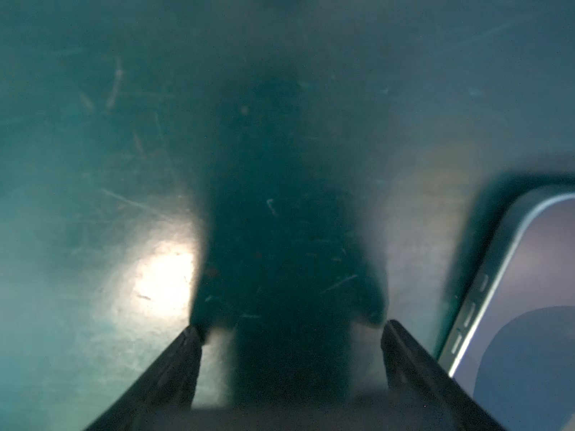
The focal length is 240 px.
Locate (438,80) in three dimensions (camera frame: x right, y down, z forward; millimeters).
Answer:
(41, -34, 64)

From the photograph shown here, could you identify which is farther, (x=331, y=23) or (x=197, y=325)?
(x=197, y=325)

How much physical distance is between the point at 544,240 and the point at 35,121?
0.515 ft

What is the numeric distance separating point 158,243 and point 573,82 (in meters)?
0.132

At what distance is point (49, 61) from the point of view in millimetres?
58

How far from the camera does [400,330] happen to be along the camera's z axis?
0.088 metres

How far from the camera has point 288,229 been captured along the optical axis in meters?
0.081

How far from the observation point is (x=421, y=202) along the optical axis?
79 mm

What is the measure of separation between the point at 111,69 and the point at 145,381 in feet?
0.255

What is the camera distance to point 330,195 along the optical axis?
0.077 meters

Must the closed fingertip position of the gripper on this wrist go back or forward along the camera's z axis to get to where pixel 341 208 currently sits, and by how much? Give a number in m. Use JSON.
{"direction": "back", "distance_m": 0.019}

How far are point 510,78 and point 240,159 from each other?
78mm

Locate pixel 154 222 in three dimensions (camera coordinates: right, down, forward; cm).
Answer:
(-4.3, 0.2, 7.8)

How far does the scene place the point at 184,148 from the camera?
0.225 feet

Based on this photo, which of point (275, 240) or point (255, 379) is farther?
point (255, 379)

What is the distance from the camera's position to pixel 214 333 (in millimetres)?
100

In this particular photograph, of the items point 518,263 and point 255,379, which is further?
point 255,379

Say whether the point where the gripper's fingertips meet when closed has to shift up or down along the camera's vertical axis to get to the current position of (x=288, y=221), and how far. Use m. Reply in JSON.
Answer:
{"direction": "up", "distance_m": 0.042}

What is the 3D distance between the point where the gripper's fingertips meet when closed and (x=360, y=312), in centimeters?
3.1

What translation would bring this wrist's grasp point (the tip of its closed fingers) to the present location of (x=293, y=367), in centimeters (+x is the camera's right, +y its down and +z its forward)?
(0.4, 1.8, 1.3)

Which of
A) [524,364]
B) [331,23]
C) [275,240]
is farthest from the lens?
[524,364]

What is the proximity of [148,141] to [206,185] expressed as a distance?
19 millimetres

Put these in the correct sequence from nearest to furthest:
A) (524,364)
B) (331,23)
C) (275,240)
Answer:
(331,23), (275,240), (524,364)

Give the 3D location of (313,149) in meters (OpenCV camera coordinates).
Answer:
(0.008, -0.019, 0.070)

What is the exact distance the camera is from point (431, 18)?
5.8 centimetres

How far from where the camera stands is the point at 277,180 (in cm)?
7.4

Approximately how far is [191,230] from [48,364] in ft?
0.288
